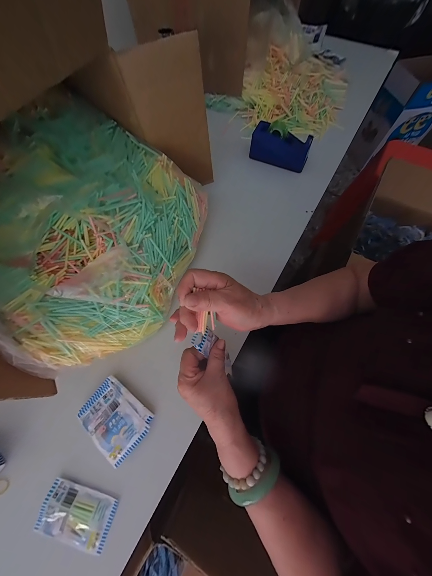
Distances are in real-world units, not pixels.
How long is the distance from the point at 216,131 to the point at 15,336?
643 millimetres

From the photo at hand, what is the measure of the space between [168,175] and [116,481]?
52.9cm

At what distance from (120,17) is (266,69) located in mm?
471

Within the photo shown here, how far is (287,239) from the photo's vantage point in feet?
1.965

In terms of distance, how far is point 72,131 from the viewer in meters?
0.356

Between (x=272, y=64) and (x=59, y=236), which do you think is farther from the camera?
(x=272, y=64)

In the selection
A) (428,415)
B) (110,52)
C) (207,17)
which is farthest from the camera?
(207,17)

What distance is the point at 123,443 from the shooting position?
12.61 inches

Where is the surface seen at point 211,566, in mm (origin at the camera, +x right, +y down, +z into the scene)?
(-7, 472, 349)

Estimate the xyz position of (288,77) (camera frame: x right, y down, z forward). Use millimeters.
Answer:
(223, -646, 632)

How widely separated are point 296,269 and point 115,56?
3.393 ft

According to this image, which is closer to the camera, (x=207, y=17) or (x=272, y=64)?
(x=207, y=17)

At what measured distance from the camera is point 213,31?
1.707 ft

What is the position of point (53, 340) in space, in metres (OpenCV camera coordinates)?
(-0.240, 0.078, 0.304)

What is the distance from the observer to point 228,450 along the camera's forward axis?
250 mm

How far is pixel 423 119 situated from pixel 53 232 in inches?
71.16

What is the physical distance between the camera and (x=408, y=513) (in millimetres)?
161

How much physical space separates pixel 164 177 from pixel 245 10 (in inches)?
18.02

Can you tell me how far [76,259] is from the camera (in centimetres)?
35.7

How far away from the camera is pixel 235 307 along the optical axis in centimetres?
25.5

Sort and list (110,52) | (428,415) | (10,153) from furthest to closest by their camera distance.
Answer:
1. (10,153)
2. (110,52)
3. (428,415)

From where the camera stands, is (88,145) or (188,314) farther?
(88,145)

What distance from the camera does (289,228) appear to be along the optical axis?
0.575 m
